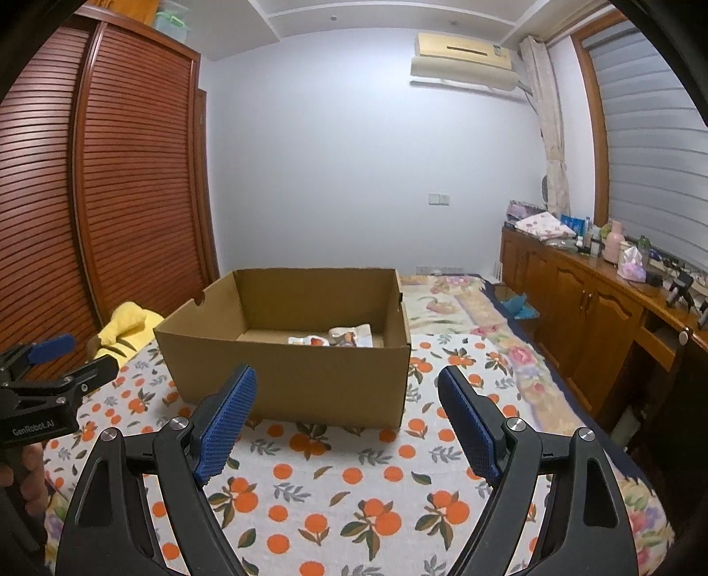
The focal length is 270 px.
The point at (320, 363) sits 10 inches from the camera.
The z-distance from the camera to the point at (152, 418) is 11 inches.
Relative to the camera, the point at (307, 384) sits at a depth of 11 inches.
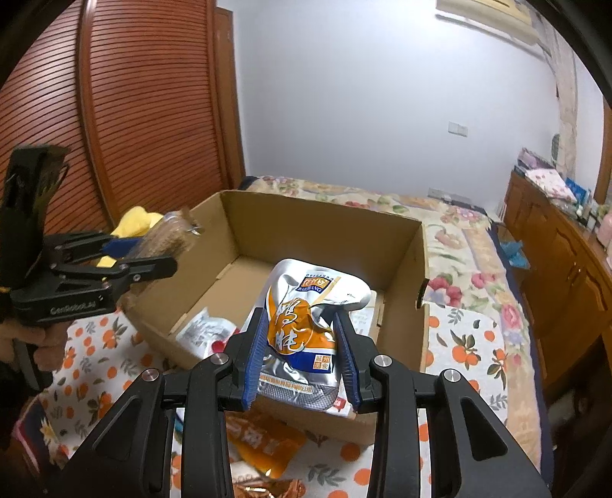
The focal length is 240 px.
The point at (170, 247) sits 7 inches from the camera.
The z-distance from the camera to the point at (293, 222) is 13 inches.
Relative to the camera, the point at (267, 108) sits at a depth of 73 inches.
